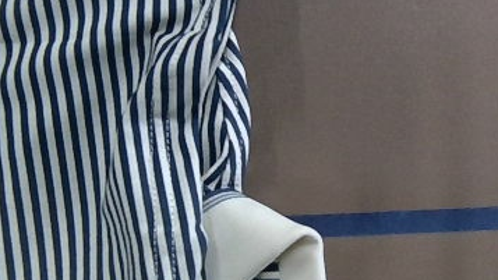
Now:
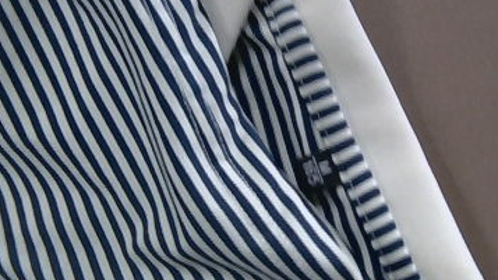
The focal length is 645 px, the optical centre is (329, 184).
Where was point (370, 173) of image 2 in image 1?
out of view
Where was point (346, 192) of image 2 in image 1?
out of view
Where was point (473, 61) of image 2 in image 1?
out of view
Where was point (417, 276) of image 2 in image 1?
out of view
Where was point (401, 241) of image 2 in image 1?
out of view
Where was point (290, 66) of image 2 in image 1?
out of view
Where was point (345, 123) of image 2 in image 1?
out of view
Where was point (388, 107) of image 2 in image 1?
out of view
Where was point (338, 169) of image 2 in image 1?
out of view
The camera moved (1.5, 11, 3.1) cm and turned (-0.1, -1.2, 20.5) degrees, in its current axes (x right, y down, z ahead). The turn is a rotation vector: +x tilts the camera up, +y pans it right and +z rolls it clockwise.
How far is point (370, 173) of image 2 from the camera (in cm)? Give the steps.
Same point in image 1: out of view, so can't triangulate
Estimated depth ≈ 22.7 cm
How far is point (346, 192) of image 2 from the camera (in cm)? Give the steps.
Same point in image 1: out of view, so can't triangulate
Estimated depth ≈ 22.8 cm
